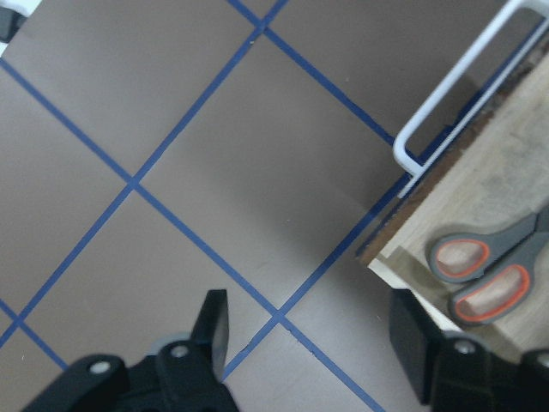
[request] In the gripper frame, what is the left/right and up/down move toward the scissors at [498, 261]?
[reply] Right 6.6 inches, down 1.8 inches
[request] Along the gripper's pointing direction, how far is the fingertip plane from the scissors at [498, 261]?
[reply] About 6.9 inches
